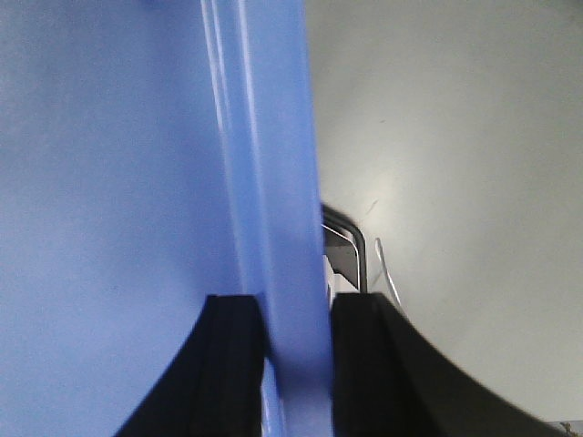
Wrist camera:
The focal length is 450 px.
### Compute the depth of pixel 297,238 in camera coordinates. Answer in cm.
about 11.1 centimetres

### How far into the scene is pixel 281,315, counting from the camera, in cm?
about 10.6 centimetres

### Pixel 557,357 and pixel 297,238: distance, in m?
about 1.222 metres

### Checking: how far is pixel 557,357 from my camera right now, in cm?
about 108.9 centimetres

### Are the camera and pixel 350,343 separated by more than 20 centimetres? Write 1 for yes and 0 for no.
0

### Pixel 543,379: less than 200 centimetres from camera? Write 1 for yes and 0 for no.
1

